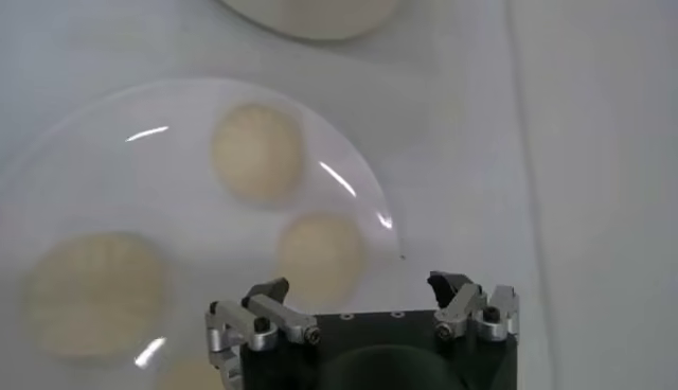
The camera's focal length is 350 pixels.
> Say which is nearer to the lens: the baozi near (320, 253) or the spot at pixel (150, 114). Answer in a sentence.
Between the spot at pixel (150, 114) and the baozi near (320, 253), the nearer to the camera turns out to be the spot at pixel (150, 114).
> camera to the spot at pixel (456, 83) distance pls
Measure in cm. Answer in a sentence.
Measured from the camera, the spot at pixel (456, 83) is 47.1 centimetres away.
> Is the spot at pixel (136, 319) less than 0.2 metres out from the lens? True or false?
false
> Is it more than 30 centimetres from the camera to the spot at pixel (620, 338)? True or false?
true
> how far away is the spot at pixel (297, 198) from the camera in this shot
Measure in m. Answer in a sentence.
The spot at pixel (297, 198) is at a depth of 0.330 metres.
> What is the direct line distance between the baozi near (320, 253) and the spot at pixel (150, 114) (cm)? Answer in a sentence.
The 3D distance between the baozi near (320, 253) and the spot at pixel (150, 114) comes to 18.6 centimetres.
